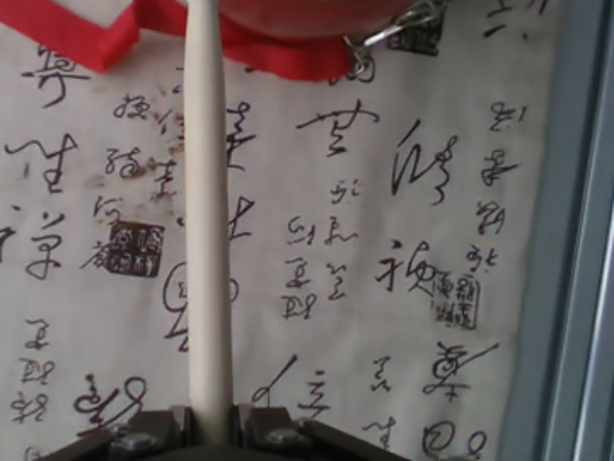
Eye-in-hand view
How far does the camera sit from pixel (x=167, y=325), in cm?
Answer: The camera is 43.2cm from pixel (x=167, y=325).
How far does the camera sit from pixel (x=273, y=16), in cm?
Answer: About 35.8cm from the camera.
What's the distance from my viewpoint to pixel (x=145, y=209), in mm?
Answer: Maybe 429mm.
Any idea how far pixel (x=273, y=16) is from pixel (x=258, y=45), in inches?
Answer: Roughly 2.4in in a straight line.
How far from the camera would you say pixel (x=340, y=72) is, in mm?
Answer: Its depth is about 437mm.
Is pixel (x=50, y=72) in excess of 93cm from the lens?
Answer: No.
